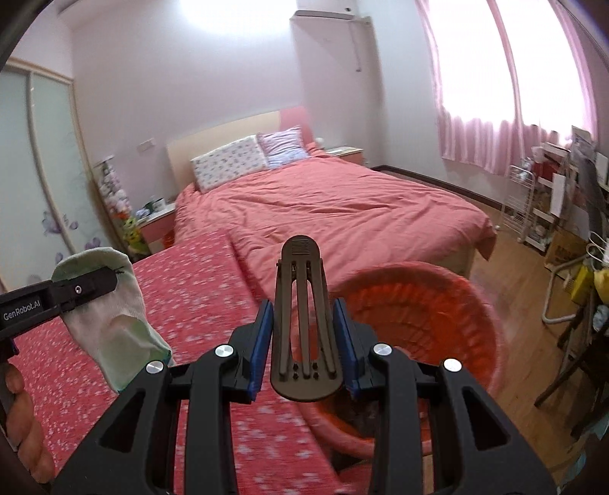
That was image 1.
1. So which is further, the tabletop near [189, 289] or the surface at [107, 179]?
the surface at [107, 179]
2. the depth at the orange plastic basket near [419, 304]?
34 cm
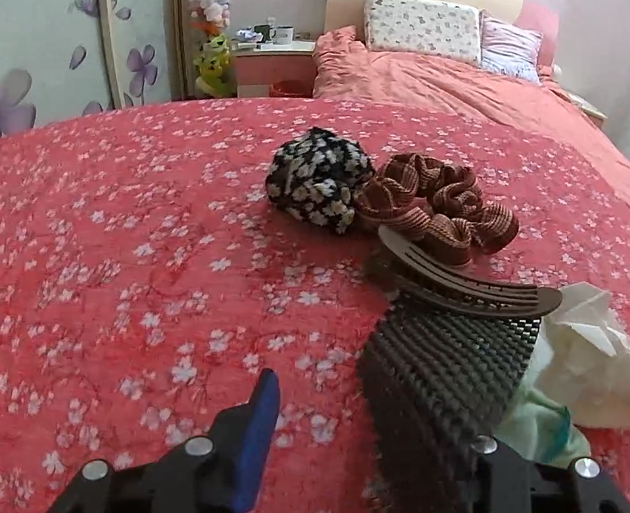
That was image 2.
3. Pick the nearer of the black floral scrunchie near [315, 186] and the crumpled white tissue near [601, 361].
the crumpled white tissue
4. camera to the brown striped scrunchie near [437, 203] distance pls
21 cm
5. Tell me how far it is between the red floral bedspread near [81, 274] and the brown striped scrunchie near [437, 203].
23 cm
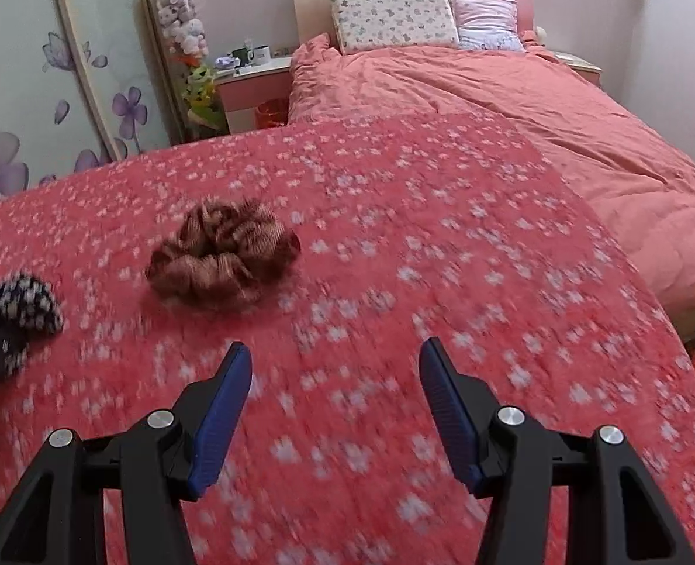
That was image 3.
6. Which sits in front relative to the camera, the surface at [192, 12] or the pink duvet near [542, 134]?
the pink duvet near [542, 134]
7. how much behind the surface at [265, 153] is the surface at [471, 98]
73 cm
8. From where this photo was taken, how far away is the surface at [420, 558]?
11 cm
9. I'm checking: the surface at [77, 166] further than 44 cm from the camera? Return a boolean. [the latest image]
true
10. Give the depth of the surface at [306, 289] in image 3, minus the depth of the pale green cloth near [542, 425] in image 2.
9 cm
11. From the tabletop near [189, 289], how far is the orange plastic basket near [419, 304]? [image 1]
38 cm
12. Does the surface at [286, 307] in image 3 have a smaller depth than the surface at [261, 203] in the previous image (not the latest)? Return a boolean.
true
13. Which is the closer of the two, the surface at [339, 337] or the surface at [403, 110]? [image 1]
the surface at [339, 337]
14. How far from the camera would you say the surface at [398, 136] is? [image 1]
255 cm
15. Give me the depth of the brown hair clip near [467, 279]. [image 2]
17 cm
